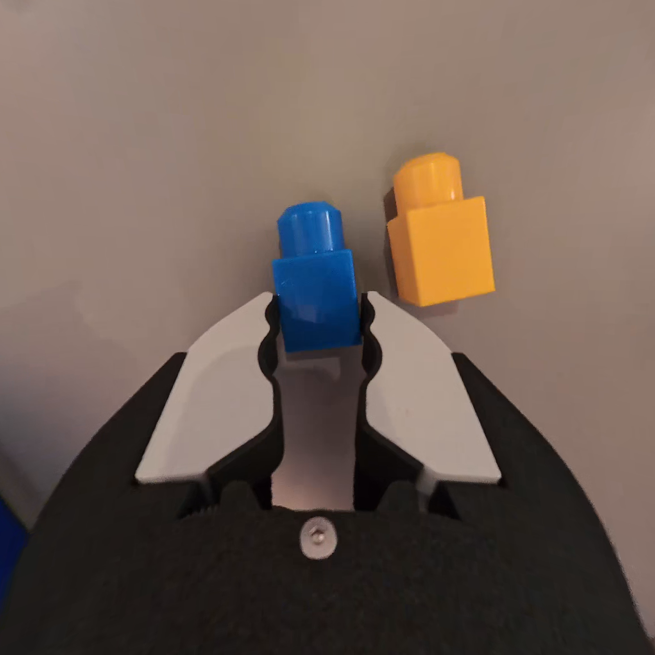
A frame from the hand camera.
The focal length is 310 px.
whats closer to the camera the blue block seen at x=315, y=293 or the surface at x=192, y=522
the surface at x=192, y=522
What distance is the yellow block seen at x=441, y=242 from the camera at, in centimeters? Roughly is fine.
12 cm
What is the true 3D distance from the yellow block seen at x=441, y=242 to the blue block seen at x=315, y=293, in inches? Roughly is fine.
2 in
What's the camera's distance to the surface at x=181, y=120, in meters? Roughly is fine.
0.14 m
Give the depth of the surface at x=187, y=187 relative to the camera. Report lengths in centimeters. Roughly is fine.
14 cm
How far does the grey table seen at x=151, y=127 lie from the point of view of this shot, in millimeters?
135 mm
